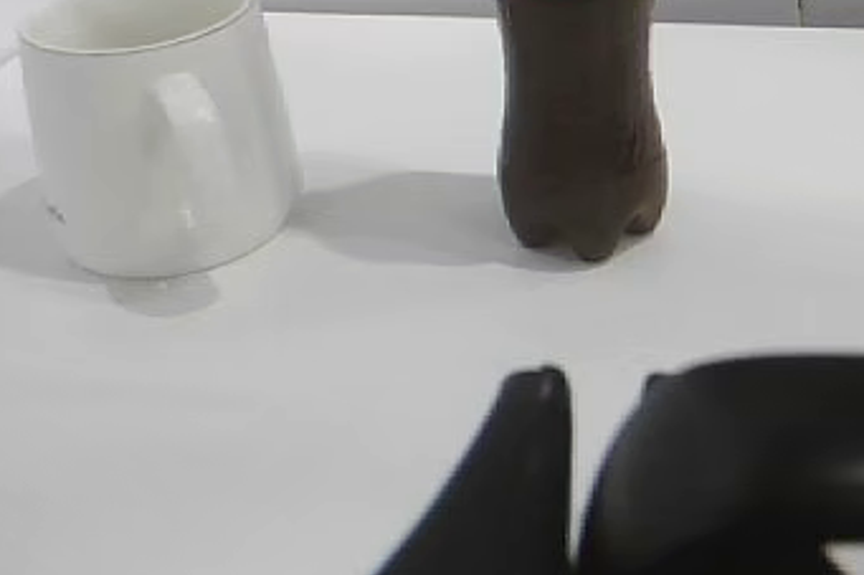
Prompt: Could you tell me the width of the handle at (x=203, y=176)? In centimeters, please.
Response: 2.0cm

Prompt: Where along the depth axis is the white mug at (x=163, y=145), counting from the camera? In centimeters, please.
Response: 41.8cm

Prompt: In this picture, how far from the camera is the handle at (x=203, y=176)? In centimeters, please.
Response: 42.3cm

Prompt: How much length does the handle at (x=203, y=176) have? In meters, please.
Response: 0.052m

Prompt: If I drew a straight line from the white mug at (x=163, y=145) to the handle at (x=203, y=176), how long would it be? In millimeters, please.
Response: 17mm

